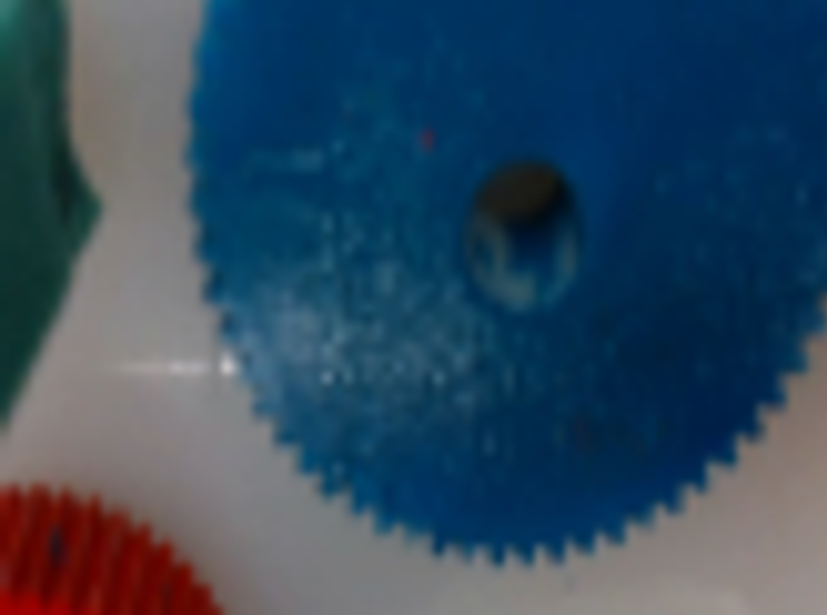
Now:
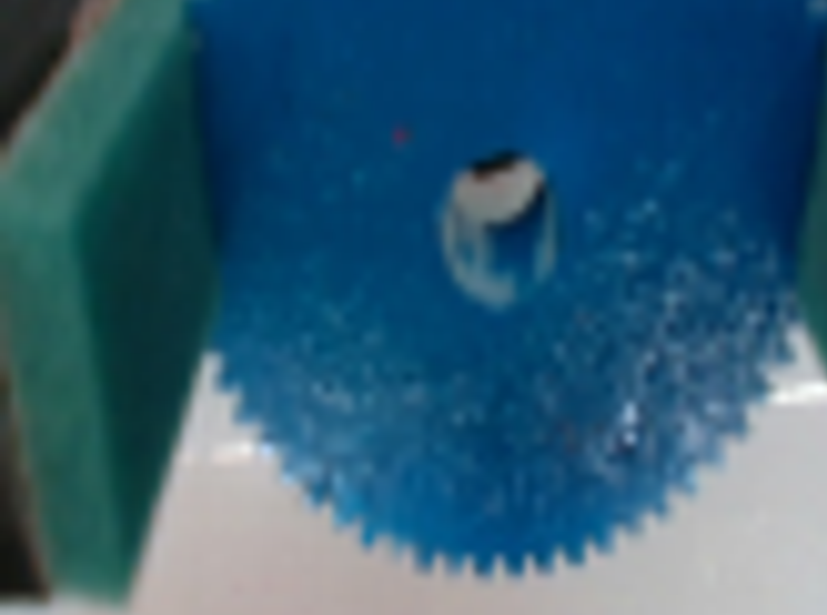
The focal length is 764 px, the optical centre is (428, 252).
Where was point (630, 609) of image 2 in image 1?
out of view
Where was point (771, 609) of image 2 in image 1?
out of view
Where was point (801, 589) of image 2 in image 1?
out of view
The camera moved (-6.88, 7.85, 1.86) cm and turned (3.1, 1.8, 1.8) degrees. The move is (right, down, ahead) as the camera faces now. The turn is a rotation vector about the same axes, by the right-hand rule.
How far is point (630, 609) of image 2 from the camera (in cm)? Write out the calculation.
Match in image 1: out of view, so can't triangulate
Depth by eye: about 34.1 cm
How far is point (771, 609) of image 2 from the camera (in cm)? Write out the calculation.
Match in image 1: out of view, so can't triangulate
Depth by eye: about 34.4 cm
